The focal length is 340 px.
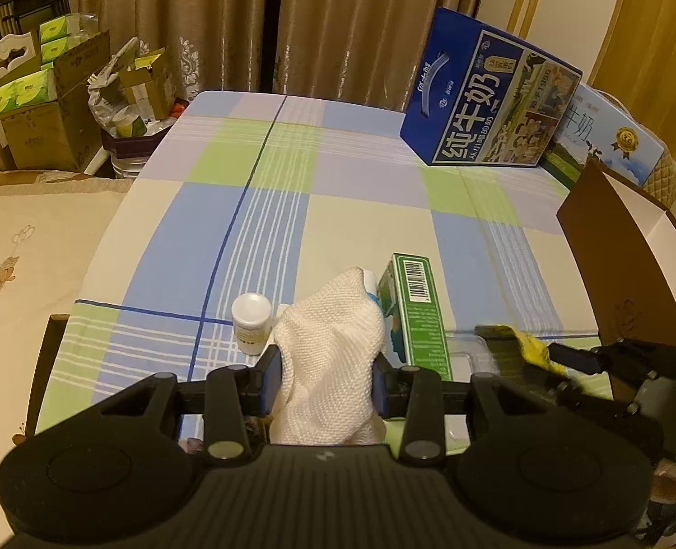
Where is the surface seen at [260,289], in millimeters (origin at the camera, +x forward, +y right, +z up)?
(282, -66, -12)

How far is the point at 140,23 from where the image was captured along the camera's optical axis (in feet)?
3.181

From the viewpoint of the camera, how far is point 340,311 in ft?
0.486

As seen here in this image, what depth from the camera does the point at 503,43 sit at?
31.5cm

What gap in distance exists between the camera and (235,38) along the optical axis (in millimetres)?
1099

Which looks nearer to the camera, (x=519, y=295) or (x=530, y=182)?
(x=519, y=295)

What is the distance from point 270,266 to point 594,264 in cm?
40.6

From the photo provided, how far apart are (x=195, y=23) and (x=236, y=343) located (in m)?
1.477

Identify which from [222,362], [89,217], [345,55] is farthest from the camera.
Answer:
[345,55]

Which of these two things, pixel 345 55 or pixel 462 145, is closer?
pixel 462 145

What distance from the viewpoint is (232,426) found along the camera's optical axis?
0.068 m

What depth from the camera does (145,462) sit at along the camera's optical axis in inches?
1.95

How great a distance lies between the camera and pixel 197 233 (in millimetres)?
308

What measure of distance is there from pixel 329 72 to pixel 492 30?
1141 millimetres

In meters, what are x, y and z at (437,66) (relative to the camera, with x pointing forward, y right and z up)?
(0.379, 0.137, 0.279)

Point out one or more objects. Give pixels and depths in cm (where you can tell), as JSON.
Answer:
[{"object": "big blue milk carton box", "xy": [487, 116], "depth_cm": 41.4}, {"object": "white woven cloth", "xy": [328, 346], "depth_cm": 13.9}, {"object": "open brown cardboard box", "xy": [622, 256]}, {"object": "green box", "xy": [417, 320], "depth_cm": 22.2}, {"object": "small white bottle", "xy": [252, 320], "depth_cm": 21.5}, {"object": "yellow packet", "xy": [530, 346]}]

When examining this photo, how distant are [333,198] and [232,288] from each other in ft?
0.531

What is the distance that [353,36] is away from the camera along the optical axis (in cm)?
111.9
